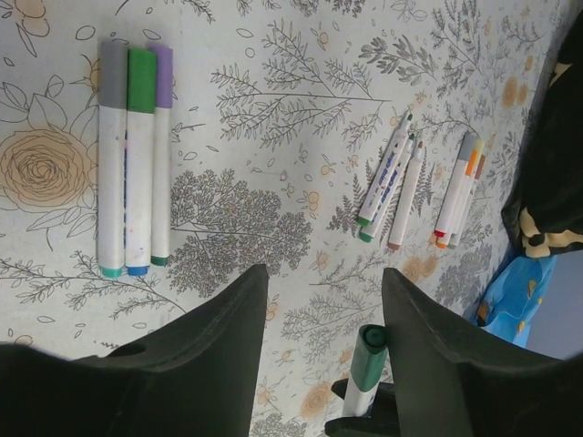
**Question:** how far left-right is the white pen at pixel <414, 164> relative to the hand
Give it in centimeters.
**Answer:** 8.3cm to the right

**Question:** how far left-right is the dark green pen cap at pixel <366, 368> relative to the hand
Give it in centimeters.
**Answer:** 1.4cm to the right

**Question:** how far left-right is the purple cap at pixel <160, 49> relative to the hand
Give it in centimeters.
**Answer:** 8.7cm to the left

